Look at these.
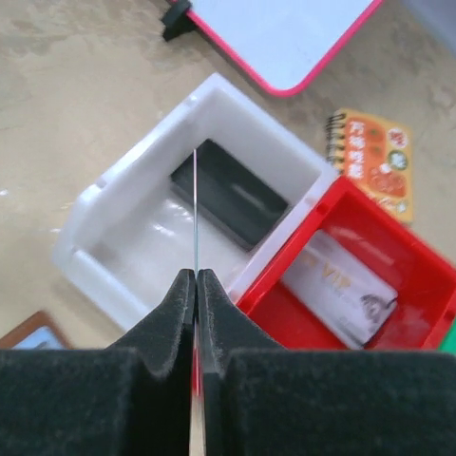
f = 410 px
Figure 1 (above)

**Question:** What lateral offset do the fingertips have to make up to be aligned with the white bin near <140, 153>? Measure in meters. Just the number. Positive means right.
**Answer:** -0.039

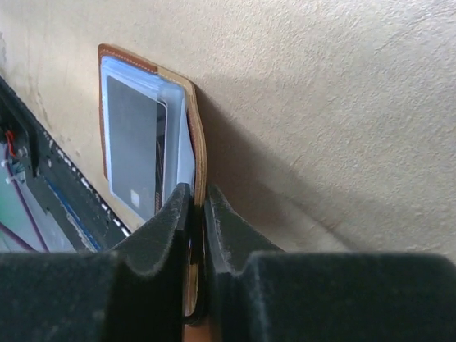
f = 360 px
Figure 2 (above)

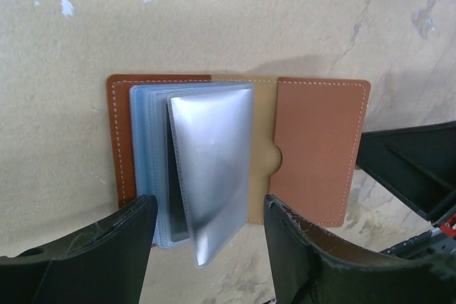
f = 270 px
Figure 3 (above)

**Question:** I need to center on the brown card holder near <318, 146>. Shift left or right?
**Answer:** right

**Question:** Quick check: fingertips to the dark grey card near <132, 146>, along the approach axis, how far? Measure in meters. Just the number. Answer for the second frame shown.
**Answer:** 0.060

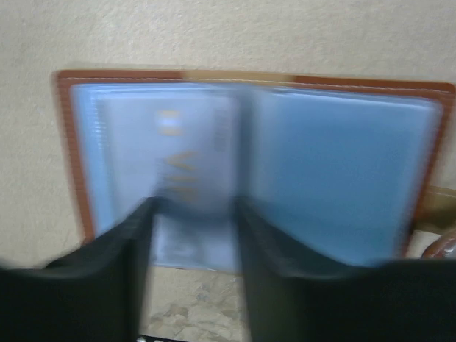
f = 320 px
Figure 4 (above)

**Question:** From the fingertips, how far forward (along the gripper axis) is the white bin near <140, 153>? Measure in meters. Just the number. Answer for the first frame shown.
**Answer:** 0.134

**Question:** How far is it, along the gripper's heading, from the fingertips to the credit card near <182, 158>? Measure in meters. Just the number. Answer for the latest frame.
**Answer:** 0.012

